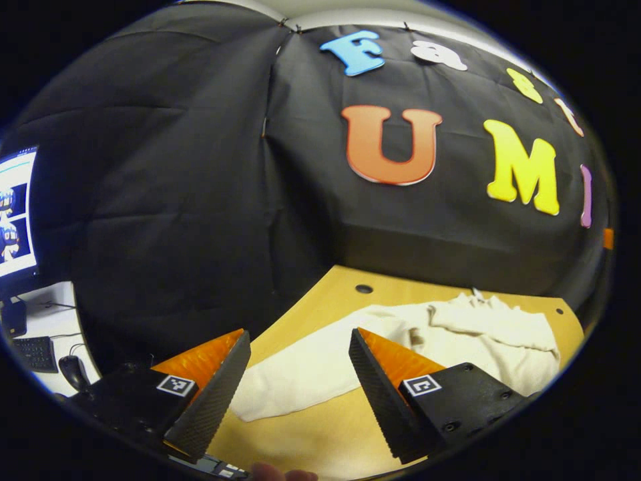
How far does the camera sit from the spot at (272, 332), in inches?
13.3
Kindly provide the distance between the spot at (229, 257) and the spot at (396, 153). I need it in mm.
609
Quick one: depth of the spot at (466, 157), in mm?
481
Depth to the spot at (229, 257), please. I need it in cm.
59.3
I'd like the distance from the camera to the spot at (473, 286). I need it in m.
0.568
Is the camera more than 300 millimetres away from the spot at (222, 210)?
Yes.
